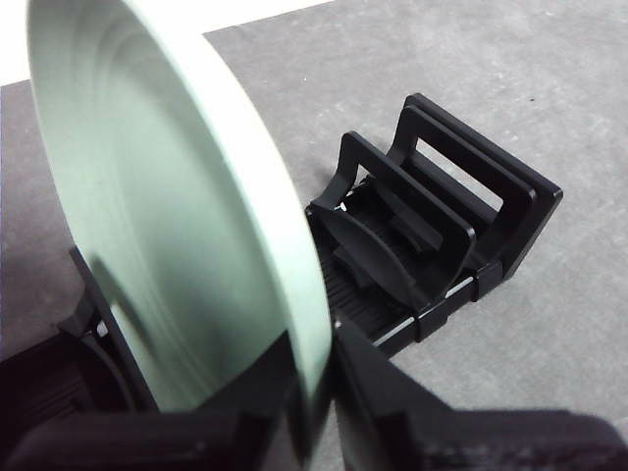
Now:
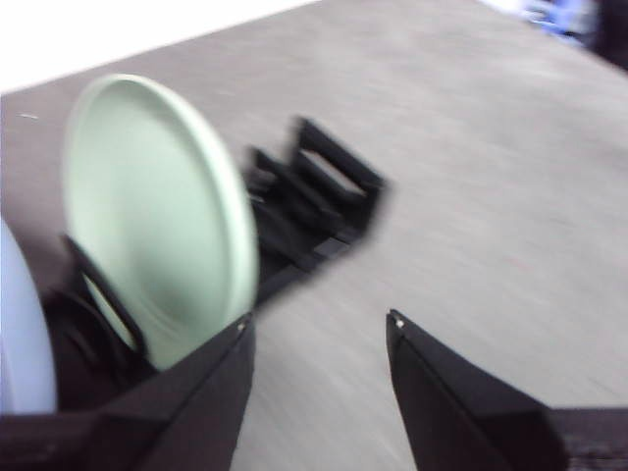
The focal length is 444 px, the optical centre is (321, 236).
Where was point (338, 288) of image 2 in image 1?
[469, 350]
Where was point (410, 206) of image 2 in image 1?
[564, 230]
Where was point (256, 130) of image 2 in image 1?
[343, 124]
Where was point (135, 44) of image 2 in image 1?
[201, 24]
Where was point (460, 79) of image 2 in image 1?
[604, 69]
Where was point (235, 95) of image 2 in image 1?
[317, 83]
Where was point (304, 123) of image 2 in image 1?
[423, 104]
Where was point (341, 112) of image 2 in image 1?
[452, 104]
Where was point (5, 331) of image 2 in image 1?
out of view
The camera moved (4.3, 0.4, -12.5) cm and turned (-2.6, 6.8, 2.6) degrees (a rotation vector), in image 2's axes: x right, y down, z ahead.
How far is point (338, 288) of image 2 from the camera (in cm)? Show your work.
In image 1: (469, 350)
Lens distortion: small
Without the rotation = (469, 350) rotated by (2.6, -6.8, -2.6) degrees = (416, 320)
Shift in x = 416 - 338 = 78 px
Pixels from centre = 416 - 321 = 95 px
Depth = (focal length * move right - pixels from centre * move ahead) / shift = (444 * 4.3 - 95 * (-12.5)) / 78 = (1909.2 - (-1187.5)) / 78 = 3096.7 / 78 = 39.7 cm
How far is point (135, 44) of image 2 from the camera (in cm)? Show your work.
In image 1: (201, 24)
Lens distortion: small
Without the rotation = (201, 24) rotated by (2.6, -6.8, -2.6) degrees = (128, -4)
Shift in y = -4 - 44 = -48 px
Pixels from centre = -4 - 236 = -240 px
Depth = (focal length * move down - pixels from centre * move ahead) / shift = (444 * 0.4 - (-240) * (-12.5)) / (-48) = (177.6 - 3000) / (-48) = -2822.4 / (-48) = 58.8 cm
